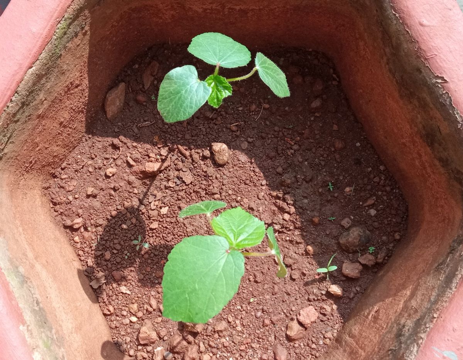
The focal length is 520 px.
How much is the width of the plant stem seen at x=243, y=76? Reply in plain English.
Around 0.1 inches across.
How much is the width of the green leaf seen at x=200, y=278? Reply in plain English.
Around 2.2 inches across.
How far back from the lens is the green leaf seen at x=200, y=278? Reply in plain English.
Close to 11.8 inches.
